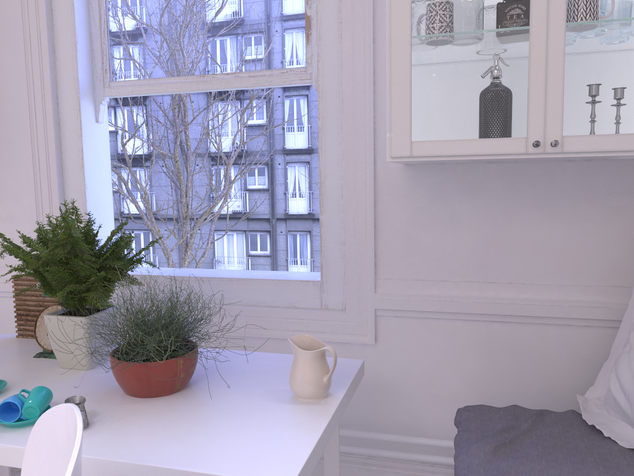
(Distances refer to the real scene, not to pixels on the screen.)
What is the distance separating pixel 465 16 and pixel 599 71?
1.19 feet

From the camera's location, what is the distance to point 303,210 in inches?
218

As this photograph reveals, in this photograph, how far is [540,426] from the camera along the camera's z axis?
5.11 ft

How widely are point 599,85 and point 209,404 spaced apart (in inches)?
50.2

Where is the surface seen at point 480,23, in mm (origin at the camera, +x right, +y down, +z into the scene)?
(426, -560, 1434)

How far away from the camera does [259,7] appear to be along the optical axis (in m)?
2.14

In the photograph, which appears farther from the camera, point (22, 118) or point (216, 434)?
point (22, 118)

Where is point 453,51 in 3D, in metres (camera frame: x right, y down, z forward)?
(0.36, -0.50, 1.46)

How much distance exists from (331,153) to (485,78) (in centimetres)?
70

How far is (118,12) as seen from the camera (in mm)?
2308

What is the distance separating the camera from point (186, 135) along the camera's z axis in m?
3.66

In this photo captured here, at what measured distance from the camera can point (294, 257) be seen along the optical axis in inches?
221

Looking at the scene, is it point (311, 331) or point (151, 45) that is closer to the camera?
point (311, 331)

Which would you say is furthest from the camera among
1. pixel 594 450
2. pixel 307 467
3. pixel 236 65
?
pixel 236 65

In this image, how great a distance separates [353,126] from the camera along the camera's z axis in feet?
6.38

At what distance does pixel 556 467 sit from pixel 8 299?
2265 millimetres

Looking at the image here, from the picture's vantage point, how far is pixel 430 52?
1.47m

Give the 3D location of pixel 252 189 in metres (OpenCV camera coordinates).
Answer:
(-0.66, -0.49, 5.65)

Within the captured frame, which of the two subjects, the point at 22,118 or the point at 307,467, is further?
the point at 22,118

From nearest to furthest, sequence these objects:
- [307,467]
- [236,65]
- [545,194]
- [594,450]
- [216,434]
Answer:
[307,467] → [216,434] → [594,450] → [545,194] → [236,65]

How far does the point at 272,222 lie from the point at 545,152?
4337 millimetres

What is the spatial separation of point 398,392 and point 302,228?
11.9 ft

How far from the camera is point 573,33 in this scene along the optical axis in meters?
1.38
